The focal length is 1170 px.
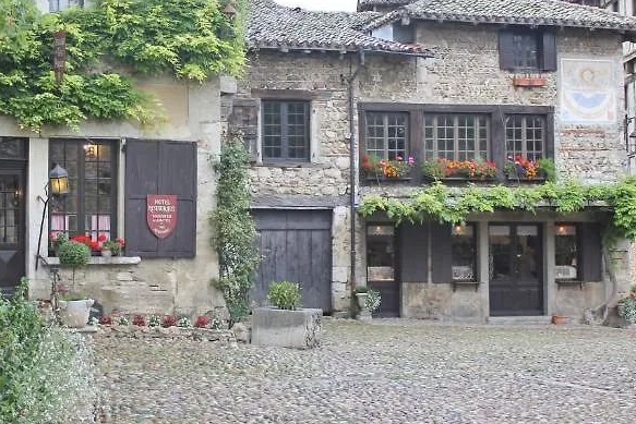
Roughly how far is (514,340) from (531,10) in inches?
350

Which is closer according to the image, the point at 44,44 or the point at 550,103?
the point at 44,44

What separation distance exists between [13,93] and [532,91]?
1167 centimetres

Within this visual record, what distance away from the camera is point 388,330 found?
19033mm

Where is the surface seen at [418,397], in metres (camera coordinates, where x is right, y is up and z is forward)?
(0.82, -1.53, 9.77)

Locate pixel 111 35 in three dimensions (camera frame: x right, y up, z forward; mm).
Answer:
(-2815, 2418, 15754)

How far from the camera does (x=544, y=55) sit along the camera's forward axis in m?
23.6

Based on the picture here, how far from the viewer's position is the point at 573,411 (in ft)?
29.9

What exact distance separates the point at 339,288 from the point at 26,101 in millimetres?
8598

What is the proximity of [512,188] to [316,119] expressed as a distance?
416 cm

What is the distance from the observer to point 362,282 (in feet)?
74.2

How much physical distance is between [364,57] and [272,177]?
292 centimetres

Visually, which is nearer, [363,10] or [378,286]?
[378,286]

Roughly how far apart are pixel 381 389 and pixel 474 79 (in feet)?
45.7

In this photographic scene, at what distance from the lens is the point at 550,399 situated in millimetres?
9886

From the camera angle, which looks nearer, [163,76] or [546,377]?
[546,377]

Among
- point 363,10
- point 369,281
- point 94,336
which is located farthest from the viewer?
point 363,10

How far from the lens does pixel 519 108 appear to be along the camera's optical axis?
2344cm

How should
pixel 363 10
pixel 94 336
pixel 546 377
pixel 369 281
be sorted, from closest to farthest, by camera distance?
1. pixel 546 377
2. pixel 94 336
3. pixel 369 281
4. pixel 363 10

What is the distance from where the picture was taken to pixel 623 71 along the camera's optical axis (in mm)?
25138

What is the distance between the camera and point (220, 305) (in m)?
16.3

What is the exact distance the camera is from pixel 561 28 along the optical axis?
23.7 m

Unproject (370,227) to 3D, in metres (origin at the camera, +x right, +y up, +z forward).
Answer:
(1.02, -0.30, 22.98)
